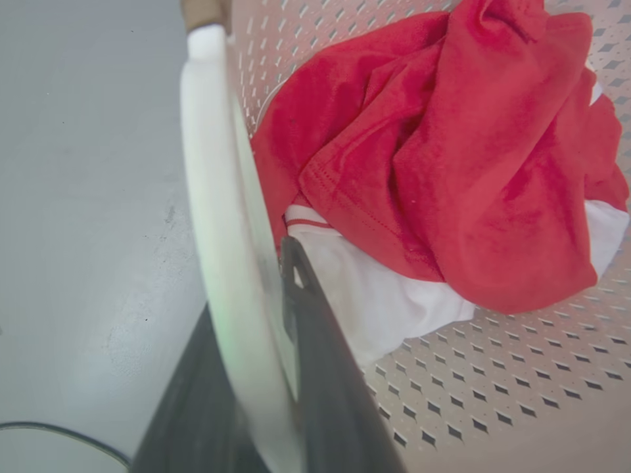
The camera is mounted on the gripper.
Which is closest to the camera between the surface at <467, 251> and the surface at <174, 328>? Return JSON. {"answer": "surface at <467, 251>"}
For the surface at <139, 410> and the surface at <92, 17>, whose distance to the camera is larger? Return JSON. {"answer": "surface at <139, 410>"}
More than 10 inches between the camera and the surface at <171, 167>? Return JSON. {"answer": true}
The surface at <51, 262> — depth? Report lengths in inches. Return JSON. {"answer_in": 13.2}
